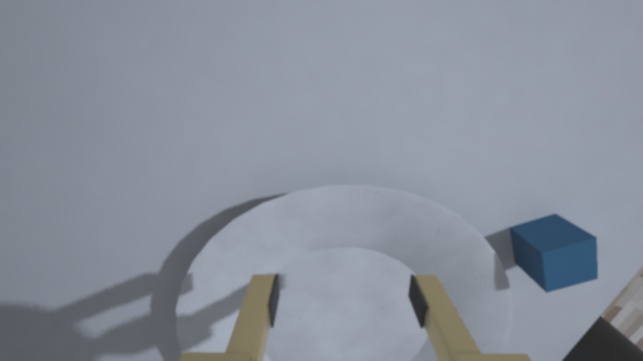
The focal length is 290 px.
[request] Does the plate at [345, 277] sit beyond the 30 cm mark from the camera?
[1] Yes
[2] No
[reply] 2
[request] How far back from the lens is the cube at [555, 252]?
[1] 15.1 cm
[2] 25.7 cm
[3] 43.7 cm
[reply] 1
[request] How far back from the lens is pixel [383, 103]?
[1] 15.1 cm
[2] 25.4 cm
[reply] 1
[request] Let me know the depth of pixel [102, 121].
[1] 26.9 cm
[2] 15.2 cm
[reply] 2
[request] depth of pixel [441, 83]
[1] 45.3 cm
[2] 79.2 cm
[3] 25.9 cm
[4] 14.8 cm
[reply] 4
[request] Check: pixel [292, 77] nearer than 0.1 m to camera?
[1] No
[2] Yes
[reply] 1
